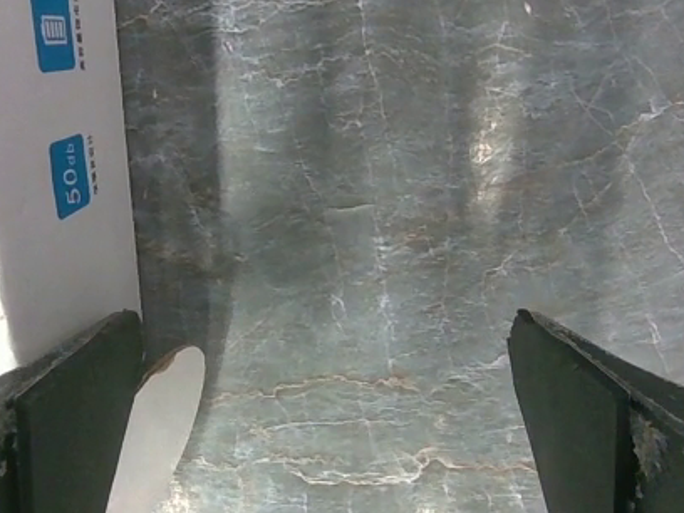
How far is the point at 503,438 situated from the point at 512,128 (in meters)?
0.086

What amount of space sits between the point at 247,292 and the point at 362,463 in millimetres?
60

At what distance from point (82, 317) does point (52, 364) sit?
3.7cm

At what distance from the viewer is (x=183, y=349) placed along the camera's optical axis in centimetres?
17.8

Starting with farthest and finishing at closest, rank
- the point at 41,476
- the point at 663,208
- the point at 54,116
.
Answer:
the point at 663,208
the point at 54,116
the point at 41,476

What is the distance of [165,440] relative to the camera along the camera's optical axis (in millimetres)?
180

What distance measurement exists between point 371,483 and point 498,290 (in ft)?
0.227

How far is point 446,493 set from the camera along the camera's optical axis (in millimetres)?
191

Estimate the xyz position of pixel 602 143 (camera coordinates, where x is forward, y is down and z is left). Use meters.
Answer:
(0.155, -0.027, -0.062)

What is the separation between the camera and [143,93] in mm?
161

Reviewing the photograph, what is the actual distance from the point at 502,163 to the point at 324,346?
2.64 inches

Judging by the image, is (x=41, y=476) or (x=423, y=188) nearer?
(x=41, y=476)

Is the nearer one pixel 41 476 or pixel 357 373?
pixel 41 476

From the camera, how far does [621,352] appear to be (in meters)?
0.172

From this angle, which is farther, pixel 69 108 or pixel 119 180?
pixel 119 180

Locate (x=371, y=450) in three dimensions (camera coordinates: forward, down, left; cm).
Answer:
(18.8, 5.5, -0.8)

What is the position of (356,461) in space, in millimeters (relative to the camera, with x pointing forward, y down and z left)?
(190, 59, -4)

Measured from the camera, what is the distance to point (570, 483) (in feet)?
0.380

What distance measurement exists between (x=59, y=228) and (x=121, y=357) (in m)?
0.030

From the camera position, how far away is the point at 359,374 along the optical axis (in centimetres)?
18.1

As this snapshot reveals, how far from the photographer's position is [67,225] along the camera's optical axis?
0.138m

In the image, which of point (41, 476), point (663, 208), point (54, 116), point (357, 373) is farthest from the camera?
point (357, 373)

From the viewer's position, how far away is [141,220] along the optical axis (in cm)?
17.2
